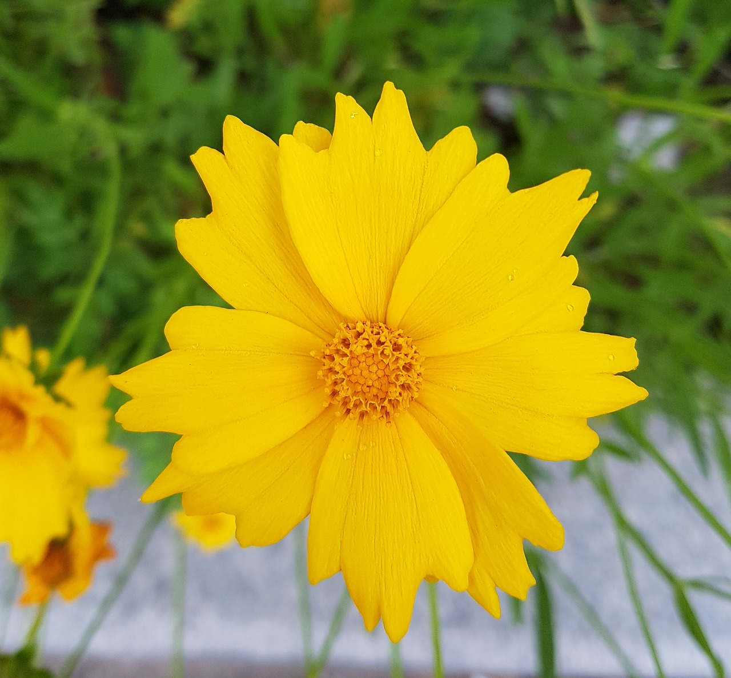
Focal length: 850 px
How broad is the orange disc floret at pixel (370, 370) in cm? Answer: I'd say 1.0 centimetres.
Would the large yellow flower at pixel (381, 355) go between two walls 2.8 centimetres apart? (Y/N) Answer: N
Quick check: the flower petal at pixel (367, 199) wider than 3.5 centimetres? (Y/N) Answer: N
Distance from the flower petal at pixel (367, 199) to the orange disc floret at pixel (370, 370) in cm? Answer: roughly 1.8 centimetres
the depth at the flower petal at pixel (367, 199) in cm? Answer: 8.6 centimetres or so.
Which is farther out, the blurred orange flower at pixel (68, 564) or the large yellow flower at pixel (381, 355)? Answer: Farther: the blurred orange flower
